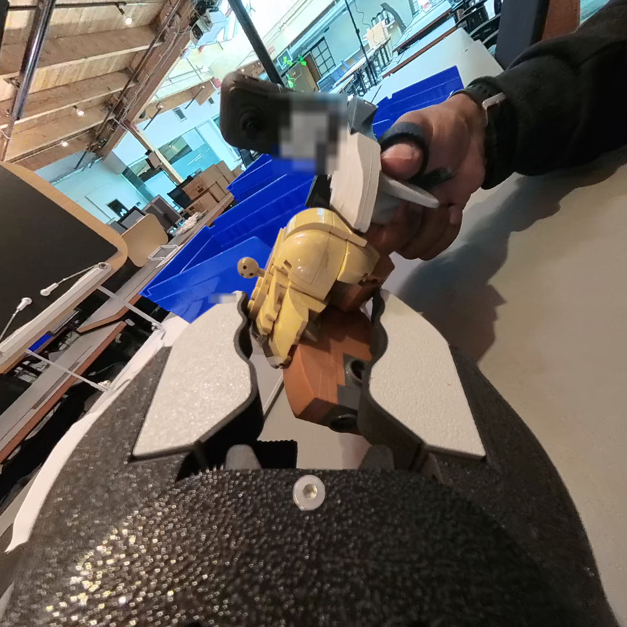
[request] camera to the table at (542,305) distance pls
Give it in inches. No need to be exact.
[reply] 7
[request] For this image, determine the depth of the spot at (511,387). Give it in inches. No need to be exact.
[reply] 6
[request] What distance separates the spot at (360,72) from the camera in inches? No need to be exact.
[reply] 172
